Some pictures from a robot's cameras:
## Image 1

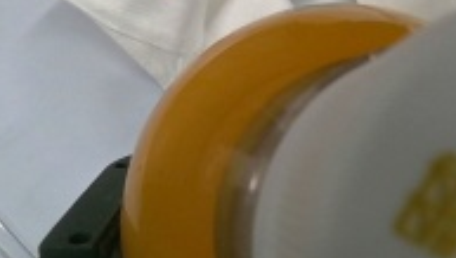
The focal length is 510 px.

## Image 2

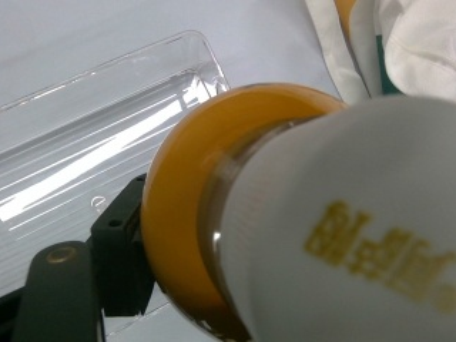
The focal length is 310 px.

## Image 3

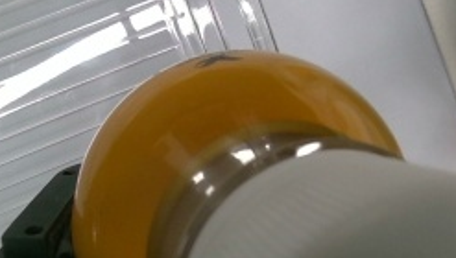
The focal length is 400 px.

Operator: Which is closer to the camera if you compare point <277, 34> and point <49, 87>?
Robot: Point <49, 87>
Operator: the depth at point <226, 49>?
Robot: 20.0 cm
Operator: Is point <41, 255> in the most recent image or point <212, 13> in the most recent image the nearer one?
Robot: Point <41, 255> in the most recent image
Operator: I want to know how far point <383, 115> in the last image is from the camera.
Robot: 22.3 cm
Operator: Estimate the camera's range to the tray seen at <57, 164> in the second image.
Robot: 26.5 cm
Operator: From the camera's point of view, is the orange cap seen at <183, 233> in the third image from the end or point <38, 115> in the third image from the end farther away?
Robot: Point <38, 115> in the third image from the end
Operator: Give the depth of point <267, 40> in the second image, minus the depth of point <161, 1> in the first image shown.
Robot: 9.0 cm
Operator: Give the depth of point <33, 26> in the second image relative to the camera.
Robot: 25.8 cm
